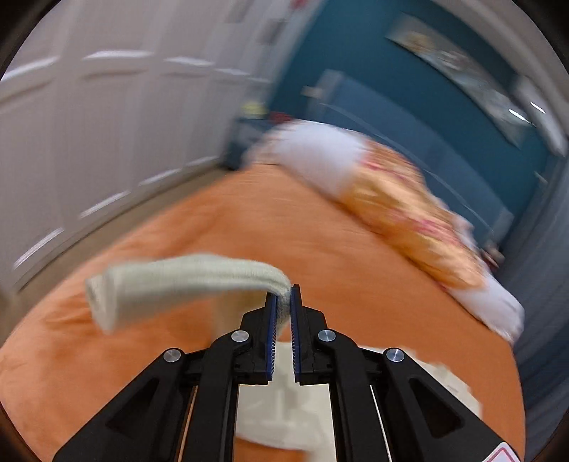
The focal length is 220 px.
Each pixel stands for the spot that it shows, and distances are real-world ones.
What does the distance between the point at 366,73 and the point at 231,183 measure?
1.454 meters

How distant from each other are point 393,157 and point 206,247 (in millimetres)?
1092

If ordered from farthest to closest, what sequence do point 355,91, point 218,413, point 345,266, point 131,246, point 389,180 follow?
point 355,91, point 389,180, point 345,266, point 131,246, point 218,413

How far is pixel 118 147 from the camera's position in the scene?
67.0cm

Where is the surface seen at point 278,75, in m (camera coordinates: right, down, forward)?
(-0.058, -1.328, 1.436)

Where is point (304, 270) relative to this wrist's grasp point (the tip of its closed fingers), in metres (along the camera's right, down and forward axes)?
(0.040, 0.034, 0.327)

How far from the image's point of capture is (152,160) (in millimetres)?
933

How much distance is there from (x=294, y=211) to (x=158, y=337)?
479 mm

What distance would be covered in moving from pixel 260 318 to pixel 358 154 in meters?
0.749

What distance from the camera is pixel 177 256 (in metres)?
0.329

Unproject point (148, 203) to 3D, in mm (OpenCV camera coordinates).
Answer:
(-756, -186, 1027)

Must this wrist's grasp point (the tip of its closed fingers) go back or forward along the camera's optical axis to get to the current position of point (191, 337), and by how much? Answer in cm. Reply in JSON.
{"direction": "forward", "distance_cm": 12.8}

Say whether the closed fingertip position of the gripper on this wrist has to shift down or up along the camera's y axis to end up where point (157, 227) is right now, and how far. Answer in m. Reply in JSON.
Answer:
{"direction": "up", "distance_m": 0.054}

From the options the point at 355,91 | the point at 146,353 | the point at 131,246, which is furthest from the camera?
the point at 355,91

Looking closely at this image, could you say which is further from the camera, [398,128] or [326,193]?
[398,128]

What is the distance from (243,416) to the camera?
7.15 inches

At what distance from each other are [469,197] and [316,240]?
1.531 meters

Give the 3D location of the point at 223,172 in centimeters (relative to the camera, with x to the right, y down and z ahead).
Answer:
(-47.9, -49.8, 158.4)

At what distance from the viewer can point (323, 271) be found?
1.587 ft

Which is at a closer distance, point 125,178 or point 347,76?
point 125,178

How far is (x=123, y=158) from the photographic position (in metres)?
0.734

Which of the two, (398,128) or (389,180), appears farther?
(398,128)

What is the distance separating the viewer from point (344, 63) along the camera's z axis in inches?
48.38

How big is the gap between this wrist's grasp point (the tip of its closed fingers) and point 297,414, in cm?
19.7

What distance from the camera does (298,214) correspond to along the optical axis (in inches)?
24.30

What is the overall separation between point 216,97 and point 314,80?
31.52 inches

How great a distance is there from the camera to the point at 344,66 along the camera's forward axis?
124.1 cm
